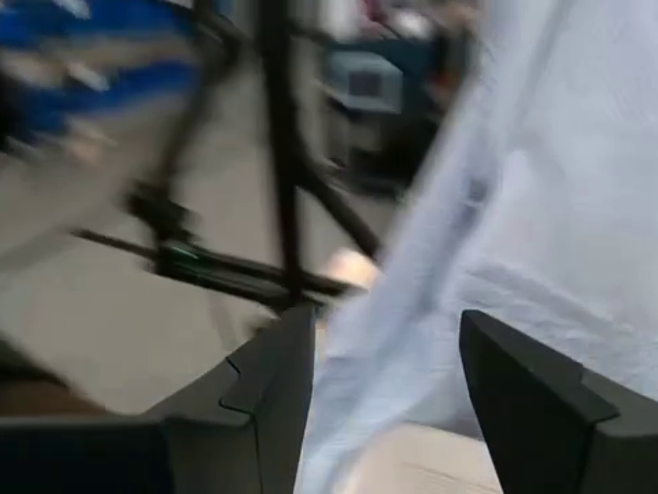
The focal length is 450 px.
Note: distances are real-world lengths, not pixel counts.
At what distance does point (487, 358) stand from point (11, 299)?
2.270 meters

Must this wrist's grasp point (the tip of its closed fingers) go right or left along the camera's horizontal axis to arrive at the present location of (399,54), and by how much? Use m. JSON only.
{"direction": "right", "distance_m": 0.328}

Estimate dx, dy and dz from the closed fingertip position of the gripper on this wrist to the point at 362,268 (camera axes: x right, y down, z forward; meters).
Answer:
(0.039, 0.015, 0.598)

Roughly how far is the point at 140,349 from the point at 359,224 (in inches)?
52.23

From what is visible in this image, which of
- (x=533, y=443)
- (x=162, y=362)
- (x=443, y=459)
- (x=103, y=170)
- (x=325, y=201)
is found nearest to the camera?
(x=533, y=443)

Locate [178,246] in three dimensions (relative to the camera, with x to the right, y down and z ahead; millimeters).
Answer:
(-241, -1, 725)

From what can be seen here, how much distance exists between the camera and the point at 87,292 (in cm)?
191.5

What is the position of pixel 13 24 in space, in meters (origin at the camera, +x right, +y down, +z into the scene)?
(-2.019, -1.427, 2.914)

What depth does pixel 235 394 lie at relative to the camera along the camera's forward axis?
0.063 metres

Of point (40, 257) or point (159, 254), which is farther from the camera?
point (40, 257)

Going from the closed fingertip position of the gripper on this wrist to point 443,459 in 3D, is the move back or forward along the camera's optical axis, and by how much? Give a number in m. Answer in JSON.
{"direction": "forward", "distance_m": 0.111}

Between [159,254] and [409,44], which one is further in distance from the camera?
[409,44]

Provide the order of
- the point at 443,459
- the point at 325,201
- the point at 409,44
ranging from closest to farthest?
the point at 443,459 < the point at 325,201 < the point at 409,44

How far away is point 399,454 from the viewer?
219 millimetres

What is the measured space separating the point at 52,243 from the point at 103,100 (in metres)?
1.683

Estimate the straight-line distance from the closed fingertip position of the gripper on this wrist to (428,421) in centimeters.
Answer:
13.8

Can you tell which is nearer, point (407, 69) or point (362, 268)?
point (362, 268)

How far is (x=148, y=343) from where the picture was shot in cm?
162.0

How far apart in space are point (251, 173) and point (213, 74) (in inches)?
97.71

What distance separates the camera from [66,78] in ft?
10.640

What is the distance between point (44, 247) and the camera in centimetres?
227.5

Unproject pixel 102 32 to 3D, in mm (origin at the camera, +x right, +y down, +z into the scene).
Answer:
(-1630, -1545, 3247)

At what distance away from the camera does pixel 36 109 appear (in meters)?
3.182

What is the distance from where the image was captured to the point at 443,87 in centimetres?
224.1

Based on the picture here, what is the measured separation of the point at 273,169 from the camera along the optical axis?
0.534m

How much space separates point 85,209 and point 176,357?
153.9 centimetres

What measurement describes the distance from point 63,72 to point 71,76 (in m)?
0.057
